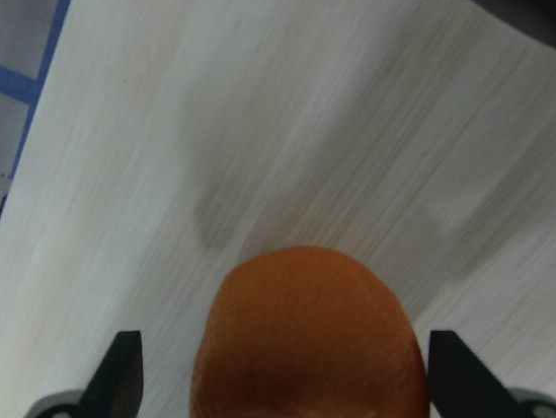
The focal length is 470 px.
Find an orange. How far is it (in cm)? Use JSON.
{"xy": [308, 337], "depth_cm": 12.3}
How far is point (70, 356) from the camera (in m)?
0.201
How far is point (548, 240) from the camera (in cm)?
16.7
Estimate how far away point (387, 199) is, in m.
0.164
